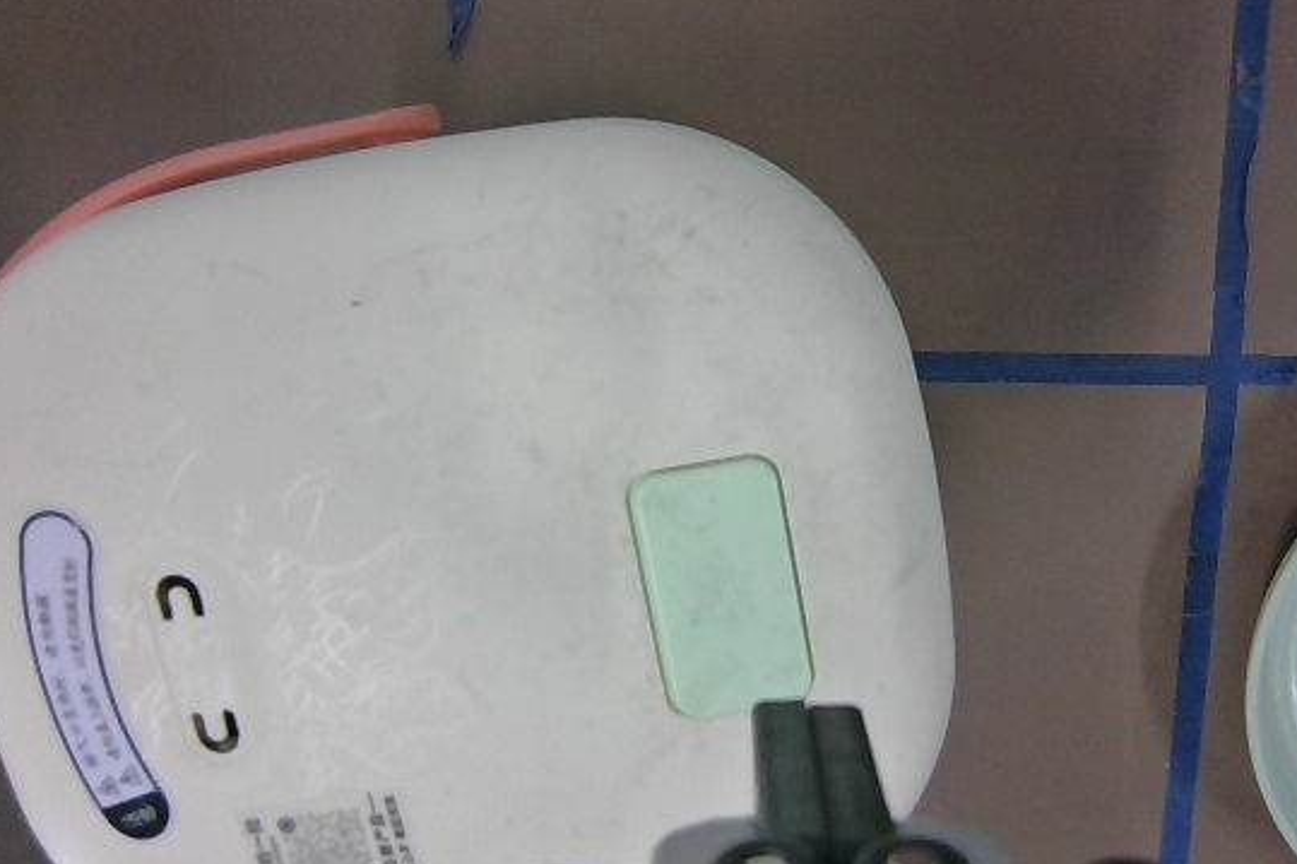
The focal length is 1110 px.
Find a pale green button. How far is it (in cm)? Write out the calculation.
Position in the image: (711, 523)
Opposite edges: (699, 465), (742, 710)
Size in the image = sqrt((742 - 699)^2 + (710 - 465)^2) = 249 px
Real size: about 4.4 cm
Depth = focal length * real size / size in the image = 1110 * 4.4 / 249 = 19.6 cm
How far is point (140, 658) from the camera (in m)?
0.193
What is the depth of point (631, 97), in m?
0.353
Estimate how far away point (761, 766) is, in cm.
14.1
